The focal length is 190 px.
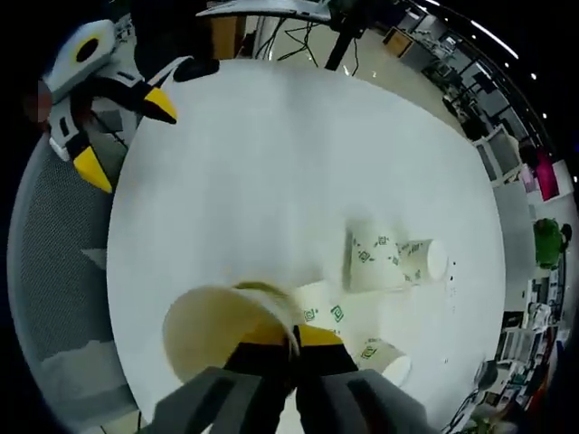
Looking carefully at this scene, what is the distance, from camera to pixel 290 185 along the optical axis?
246mm

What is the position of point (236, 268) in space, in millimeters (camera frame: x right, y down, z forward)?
(-62, 40, 211)

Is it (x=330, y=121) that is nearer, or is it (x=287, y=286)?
(x=287, y=286)

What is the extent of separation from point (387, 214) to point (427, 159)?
23.4cm

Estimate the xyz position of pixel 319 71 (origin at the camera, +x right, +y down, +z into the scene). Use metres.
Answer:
(0.069, -0.382, 0.326)

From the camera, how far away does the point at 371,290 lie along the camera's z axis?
0.188 meters

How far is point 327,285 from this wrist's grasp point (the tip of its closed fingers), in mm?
57

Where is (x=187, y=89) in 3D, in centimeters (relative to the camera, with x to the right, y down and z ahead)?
(-19.7, -27.5, 24.5)

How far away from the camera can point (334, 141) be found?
279mm

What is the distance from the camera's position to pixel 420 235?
0.925 ft

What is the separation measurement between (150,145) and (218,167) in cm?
13.3

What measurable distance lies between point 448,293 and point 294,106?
471 mm

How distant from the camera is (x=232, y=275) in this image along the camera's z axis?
20.8 cm

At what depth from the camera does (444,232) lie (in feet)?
0.996

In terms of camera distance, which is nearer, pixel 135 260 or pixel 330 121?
pixel 135 260

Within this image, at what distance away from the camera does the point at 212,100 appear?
0.249 m

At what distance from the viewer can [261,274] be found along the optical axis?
0.707 ft

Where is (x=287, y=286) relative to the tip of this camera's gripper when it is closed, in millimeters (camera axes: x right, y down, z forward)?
(-15, 8, 91)

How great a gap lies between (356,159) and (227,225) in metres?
0.223

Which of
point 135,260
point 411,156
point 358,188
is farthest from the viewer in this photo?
point 411,156

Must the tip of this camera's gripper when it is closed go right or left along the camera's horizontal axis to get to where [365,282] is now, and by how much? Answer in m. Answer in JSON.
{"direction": "right", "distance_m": 0.069}

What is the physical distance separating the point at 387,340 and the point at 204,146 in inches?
15.53

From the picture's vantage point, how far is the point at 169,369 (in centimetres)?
16.2

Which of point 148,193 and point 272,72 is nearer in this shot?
point 148,193

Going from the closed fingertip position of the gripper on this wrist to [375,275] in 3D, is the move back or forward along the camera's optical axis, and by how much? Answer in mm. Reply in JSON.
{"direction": "forward", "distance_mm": 56}

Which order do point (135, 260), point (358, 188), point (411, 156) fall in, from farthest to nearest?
point (411, 156)
point (358, 188)
point (135, 260)

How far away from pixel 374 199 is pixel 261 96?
263mm
